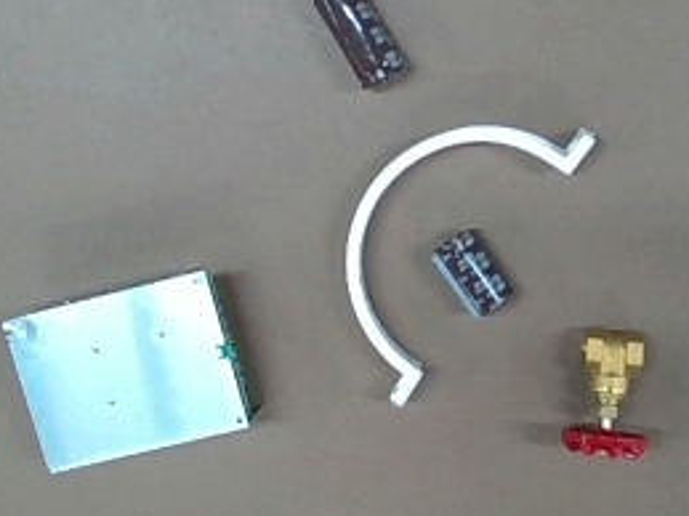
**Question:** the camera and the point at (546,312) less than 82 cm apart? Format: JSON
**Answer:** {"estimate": true}

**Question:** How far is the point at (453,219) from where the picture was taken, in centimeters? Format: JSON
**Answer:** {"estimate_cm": 62.8}

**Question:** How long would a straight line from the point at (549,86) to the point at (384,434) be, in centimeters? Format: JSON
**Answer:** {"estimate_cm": 23.9}

